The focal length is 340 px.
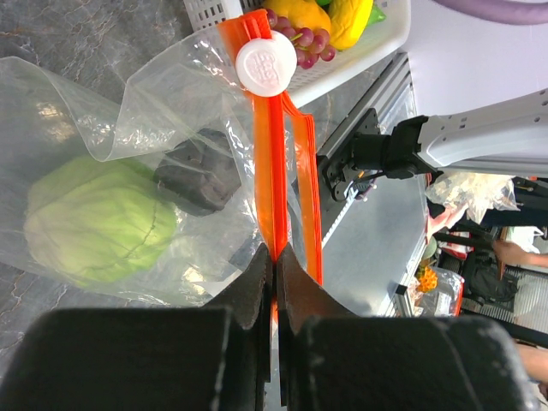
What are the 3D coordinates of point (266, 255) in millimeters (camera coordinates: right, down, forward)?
(-5, 18, 126)

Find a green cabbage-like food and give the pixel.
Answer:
(98, 223)

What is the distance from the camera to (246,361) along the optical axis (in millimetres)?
51

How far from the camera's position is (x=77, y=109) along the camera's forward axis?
0.263m

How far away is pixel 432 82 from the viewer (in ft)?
2.490

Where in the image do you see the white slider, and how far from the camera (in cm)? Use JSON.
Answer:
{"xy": [265, 66], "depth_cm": 11.0}

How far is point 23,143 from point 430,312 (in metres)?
1.459

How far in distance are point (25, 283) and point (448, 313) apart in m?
1.476

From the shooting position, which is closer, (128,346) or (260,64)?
(128,346)

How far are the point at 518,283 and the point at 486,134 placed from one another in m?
3.851

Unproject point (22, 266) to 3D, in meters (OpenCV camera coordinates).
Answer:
(-0.196, 0.046, 0.254)

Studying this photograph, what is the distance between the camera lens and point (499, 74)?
670 mm

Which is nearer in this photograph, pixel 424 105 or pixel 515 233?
pixel 424 105

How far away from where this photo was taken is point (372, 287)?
770mm

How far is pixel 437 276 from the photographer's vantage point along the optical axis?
1.397 meters

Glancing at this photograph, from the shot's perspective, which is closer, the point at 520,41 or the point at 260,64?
the point at 260,64

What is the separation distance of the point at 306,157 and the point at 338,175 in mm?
368

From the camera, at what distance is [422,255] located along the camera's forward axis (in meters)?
1.032

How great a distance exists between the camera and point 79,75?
10.45 inches
